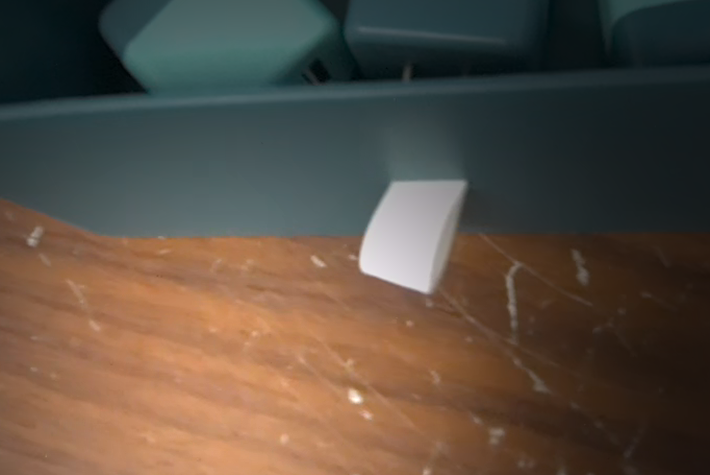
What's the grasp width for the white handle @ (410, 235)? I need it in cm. About 1.5 centimeters.
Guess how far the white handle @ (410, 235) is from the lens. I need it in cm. About 12.3 centimeters.
